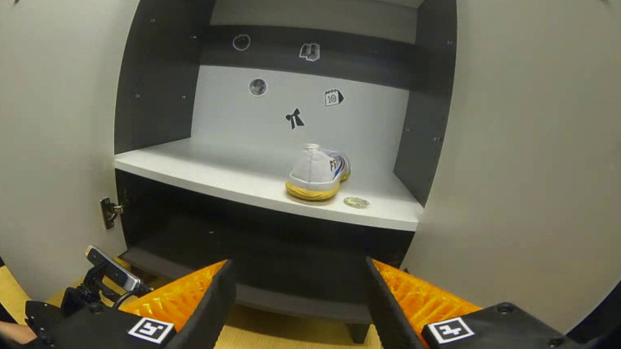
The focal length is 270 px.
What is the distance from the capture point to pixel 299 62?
0.513 meters

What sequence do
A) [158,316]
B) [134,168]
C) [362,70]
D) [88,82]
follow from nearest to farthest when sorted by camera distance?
[158,316] → [88,82] → [134,168] → [362,70]

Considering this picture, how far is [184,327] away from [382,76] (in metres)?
0.569

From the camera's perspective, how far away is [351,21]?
1.546 feet

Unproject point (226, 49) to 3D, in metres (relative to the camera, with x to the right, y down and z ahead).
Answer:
(-0.194, -0.325, 0.511)

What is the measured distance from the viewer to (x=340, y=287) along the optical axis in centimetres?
40.0

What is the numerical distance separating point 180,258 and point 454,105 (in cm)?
48.8

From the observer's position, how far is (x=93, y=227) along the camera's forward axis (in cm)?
28.3

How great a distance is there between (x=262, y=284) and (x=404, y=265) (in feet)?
0.727

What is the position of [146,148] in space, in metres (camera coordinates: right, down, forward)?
(-0.304, -0.049, 0.407)

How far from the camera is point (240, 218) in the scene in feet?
1.917

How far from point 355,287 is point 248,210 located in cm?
32.6

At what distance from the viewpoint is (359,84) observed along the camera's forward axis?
51.8 cm

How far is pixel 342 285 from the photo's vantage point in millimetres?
408

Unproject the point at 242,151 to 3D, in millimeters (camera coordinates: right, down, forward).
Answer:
(-148, -57, 550)

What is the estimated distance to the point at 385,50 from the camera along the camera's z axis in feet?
1.597

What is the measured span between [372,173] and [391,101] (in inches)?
7.19

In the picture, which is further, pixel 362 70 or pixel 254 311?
pixel 362 70

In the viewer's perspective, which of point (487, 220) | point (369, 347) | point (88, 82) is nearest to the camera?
point (487, 220)

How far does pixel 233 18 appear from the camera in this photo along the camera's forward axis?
19.05 inches

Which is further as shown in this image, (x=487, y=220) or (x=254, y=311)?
(x=254, y=311)

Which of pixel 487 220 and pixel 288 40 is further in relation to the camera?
pixel 288 40

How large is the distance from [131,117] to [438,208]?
0.473 m
